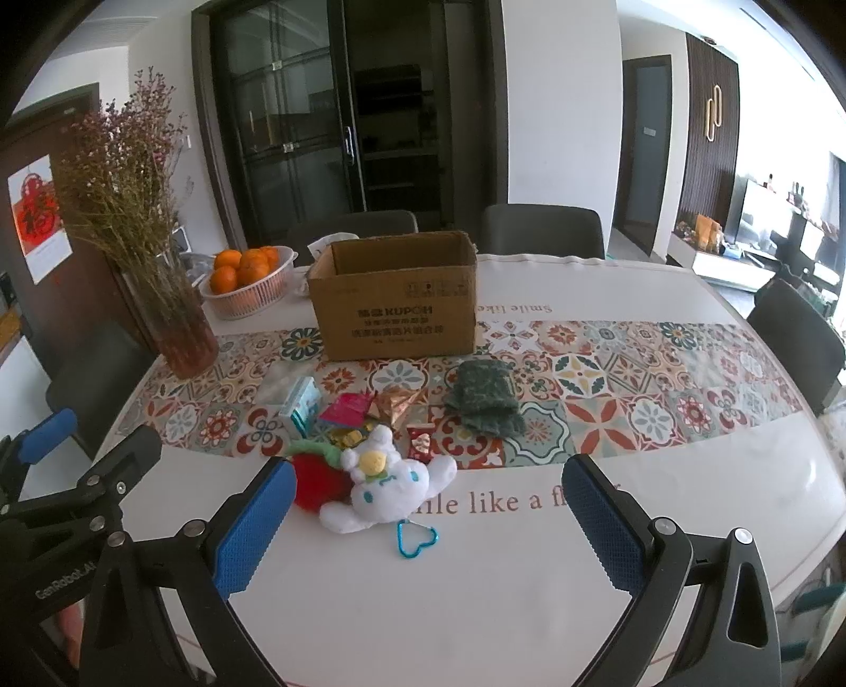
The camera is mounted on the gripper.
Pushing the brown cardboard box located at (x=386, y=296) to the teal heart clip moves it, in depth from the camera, closer
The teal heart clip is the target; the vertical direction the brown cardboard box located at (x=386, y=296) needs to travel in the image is down.
